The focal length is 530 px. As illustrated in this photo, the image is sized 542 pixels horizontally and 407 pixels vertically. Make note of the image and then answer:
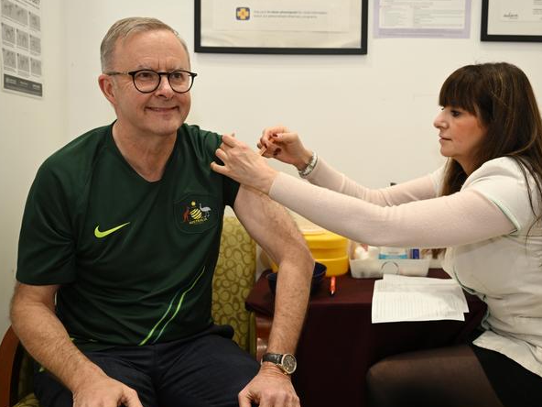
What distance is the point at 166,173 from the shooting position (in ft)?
4.87

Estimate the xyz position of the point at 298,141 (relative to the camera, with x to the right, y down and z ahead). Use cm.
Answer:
(10, -21, 185)

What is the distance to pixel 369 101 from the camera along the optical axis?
2.20m

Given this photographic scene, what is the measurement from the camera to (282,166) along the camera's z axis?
2217 millimetres

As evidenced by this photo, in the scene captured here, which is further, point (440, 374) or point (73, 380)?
point (440, 374)

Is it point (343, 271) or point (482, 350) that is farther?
point (343, 271)

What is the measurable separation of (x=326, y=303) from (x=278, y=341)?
11.8 inches

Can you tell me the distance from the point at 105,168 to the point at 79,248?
0.22 meters

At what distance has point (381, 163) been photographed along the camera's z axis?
2237mm

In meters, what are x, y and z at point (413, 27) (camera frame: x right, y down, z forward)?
(0.58, -0.71, 2.15)

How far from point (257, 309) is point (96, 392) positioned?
625mm

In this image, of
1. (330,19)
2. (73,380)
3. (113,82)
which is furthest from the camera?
(330,19)

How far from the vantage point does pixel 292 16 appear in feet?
6.95

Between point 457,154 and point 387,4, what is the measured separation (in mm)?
846

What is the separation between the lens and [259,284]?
190cm

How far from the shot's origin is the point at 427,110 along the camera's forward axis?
2.20 m

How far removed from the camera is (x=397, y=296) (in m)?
1.66

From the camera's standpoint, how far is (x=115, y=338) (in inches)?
55.8

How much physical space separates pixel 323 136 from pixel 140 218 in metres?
1.02

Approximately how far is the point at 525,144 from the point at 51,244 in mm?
1272

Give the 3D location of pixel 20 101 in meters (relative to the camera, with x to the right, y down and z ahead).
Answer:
(-0.85, -0.34, 1.81)

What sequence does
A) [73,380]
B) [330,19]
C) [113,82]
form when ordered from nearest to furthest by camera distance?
[73,380], [113,82], [330,19]
